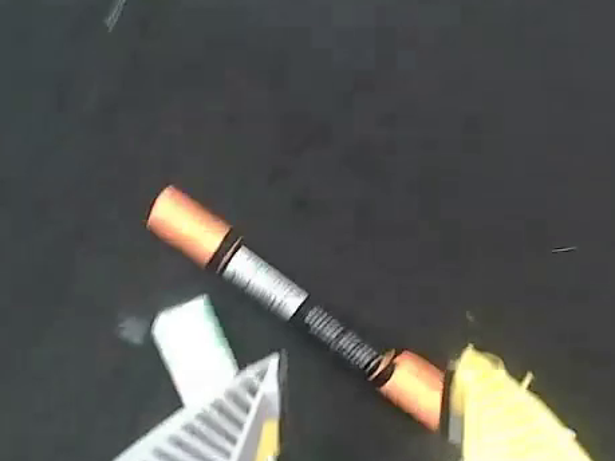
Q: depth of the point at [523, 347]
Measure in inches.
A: 9.6 inches
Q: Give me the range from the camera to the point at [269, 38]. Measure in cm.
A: 22.7 centimetres
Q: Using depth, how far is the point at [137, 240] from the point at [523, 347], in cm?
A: 15.5 centimetres
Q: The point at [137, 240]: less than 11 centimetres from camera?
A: no
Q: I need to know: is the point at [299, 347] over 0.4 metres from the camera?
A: no
